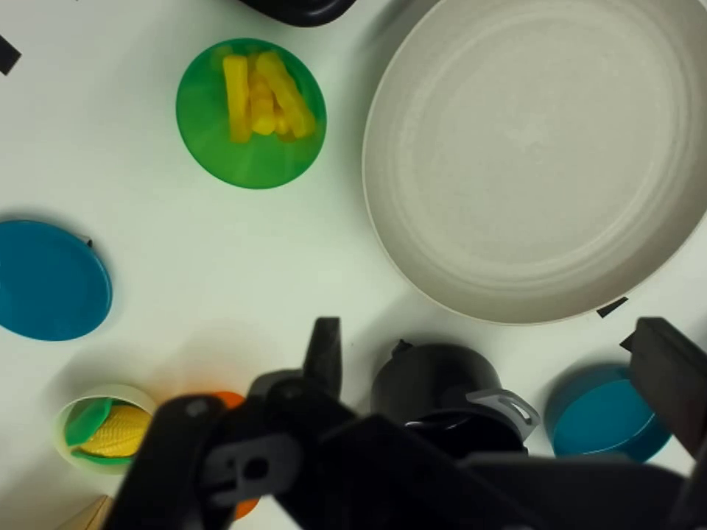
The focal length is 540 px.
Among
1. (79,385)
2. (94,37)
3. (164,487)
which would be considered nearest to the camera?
(164,487)

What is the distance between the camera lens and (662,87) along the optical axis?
0.359 m

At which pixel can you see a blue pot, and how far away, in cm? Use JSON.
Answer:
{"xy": [613, 411], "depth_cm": 46.1}

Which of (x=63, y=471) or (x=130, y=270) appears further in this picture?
(x=63, y=471)

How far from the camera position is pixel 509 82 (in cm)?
35.5

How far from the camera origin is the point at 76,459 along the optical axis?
429 mm

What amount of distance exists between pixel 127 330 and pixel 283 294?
12.5cm

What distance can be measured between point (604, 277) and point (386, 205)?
6.82 inches

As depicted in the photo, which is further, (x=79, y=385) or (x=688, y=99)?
(x=79, y=385)

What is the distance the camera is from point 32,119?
0.363m

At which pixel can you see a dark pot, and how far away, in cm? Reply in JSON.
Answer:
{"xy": [421, 376], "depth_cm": 39.1}

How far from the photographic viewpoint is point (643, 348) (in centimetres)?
14.9

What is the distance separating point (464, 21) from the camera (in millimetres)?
330

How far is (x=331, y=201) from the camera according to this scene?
0.392 metres

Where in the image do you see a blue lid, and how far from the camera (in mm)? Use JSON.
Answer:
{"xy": [37, 283], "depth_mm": 404}

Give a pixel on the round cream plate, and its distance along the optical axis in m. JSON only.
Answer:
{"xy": [538, 147], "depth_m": 0.374}

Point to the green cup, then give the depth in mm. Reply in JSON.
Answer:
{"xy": [223, 151], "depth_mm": 311}

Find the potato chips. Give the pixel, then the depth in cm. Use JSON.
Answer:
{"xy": [263, 95], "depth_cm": 31.3}

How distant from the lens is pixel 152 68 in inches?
13.82

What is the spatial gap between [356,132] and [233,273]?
141 millimetres

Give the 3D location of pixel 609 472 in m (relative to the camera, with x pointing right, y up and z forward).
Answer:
(0.044, -0.036, 0.091)

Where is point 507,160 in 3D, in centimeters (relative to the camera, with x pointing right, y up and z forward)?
(10.9, 7.4, 37.7)

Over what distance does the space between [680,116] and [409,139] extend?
0.624ft
